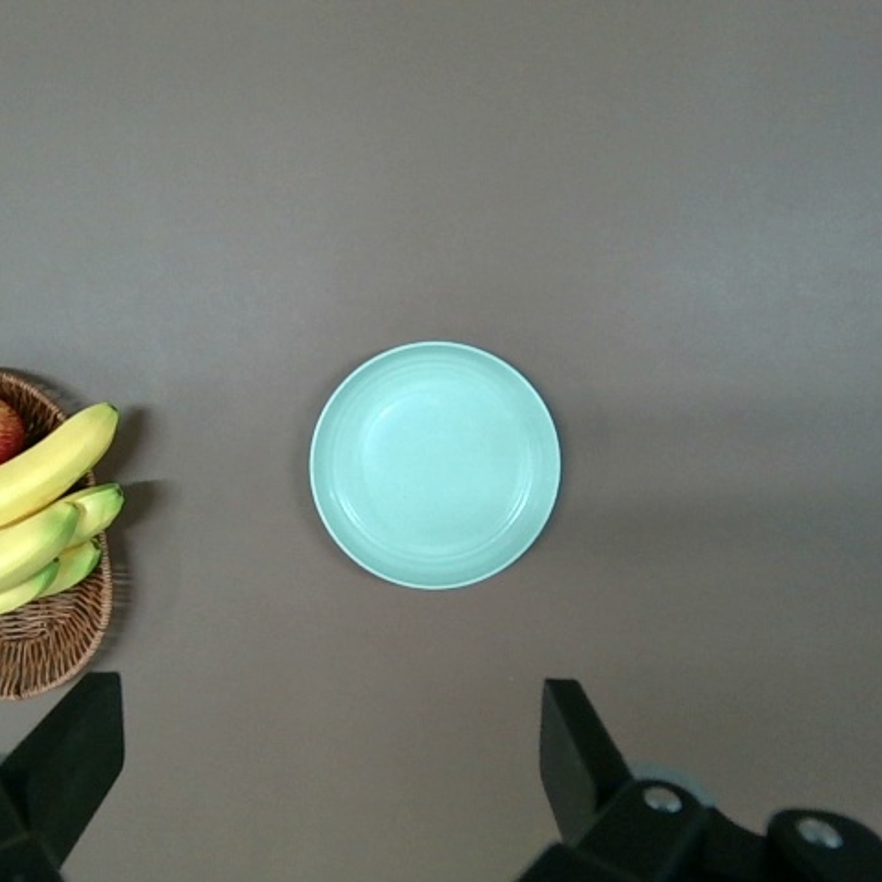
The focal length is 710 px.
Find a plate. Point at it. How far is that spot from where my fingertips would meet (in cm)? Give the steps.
Where the fingertips would meet: pixel (334, 718), depth ~ 16.4 cm
Plate: pixel (436, 451), depth ~ 58.2 cm
Ahead = object depth - fingertip depth = 58.2 - 16.4 = 41.8 cm
Right of the fingertips ~ 5.7 cm
Down from the fingertips ~ -6.0 cm
Straight-line distance = sqrt(ahead**2 + right**2 + down**2) = sqrt(41.8**2 + 5.7**2 + (-6.0)**2) = 42.6 cm
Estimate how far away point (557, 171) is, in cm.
55.6
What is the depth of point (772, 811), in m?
0.616
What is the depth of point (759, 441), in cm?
57.8
